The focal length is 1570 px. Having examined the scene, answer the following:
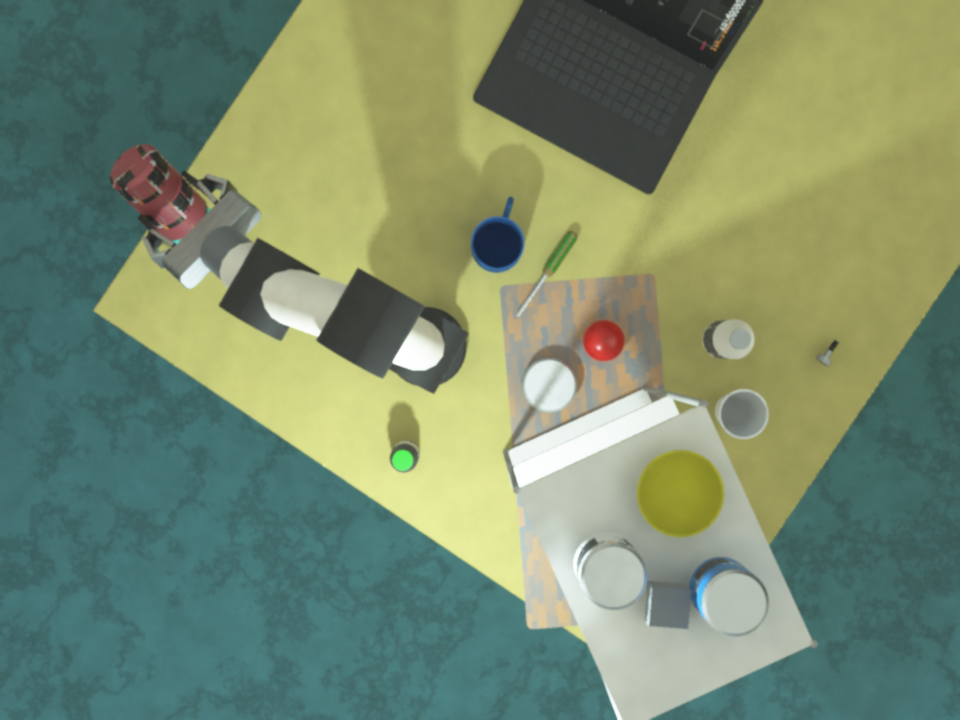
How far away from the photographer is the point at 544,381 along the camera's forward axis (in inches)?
95.78

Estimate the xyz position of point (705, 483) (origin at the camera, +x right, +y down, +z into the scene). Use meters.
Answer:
(0.262, 0.143, 1.819)

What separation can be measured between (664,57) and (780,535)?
124.8 cm

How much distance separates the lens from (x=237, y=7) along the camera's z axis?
3288 mm

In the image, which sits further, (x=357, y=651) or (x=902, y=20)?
(x=357, y=651)

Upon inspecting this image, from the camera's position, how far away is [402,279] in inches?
97.07

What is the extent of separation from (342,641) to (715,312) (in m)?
1.257

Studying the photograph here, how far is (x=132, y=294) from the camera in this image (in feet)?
8.084

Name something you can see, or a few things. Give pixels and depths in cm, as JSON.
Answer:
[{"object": "bottle", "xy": [405, 456], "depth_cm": 233.4}, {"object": "can", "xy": [729, 596], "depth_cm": 171.8}]

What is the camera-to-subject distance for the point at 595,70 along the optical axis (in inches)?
96.46

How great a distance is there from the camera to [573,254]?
246.6 centimetres

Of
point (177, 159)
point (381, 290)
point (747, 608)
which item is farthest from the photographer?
point (177, 159)

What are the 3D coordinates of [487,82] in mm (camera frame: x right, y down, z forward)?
(12, -434, 2451)

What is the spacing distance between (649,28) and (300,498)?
134.9cm

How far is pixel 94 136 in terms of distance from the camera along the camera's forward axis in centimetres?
328.9

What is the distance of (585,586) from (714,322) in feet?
2.706

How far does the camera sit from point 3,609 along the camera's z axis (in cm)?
330.0

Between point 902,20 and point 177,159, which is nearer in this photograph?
point 902,20
